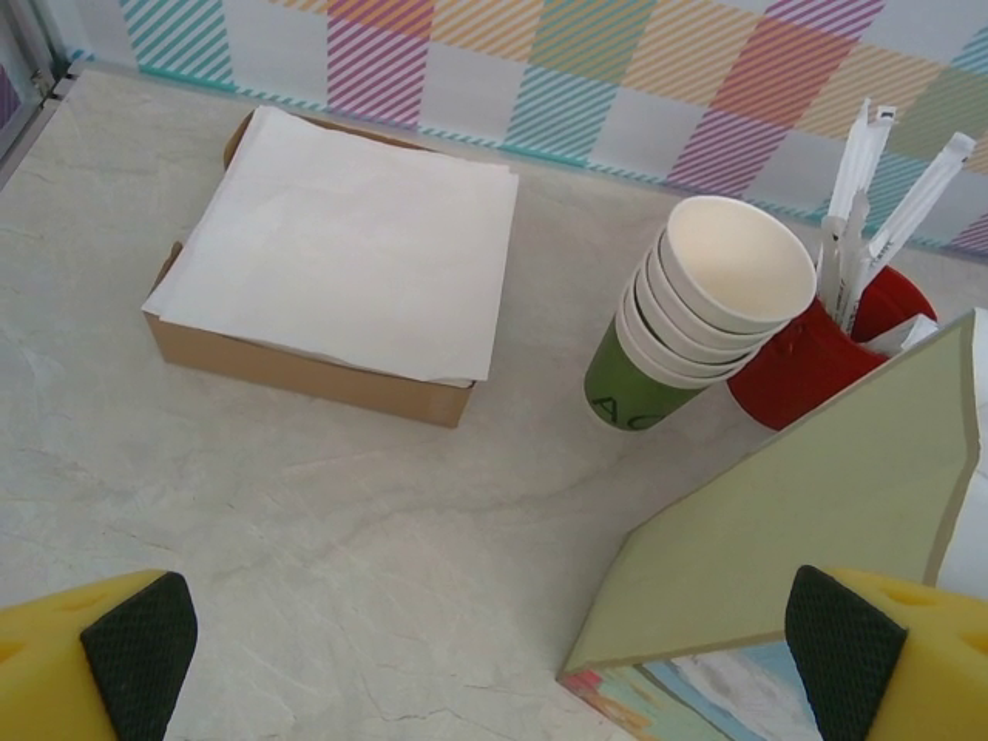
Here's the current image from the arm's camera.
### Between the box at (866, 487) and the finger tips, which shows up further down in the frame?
The finger tips.

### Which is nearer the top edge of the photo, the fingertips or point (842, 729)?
The fingertips.

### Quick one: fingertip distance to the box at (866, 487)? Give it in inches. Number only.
5.9

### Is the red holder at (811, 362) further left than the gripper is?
Nope.

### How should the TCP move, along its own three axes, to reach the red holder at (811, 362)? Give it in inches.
right: 9.0, then down: 4.2, then forward: 12.4

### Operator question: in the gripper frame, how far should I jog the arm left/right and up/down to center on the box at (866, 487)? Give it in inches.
right: 4.7, then down: 1.6

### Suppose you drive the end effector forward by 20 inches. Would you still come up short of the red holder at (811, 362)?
Nope.

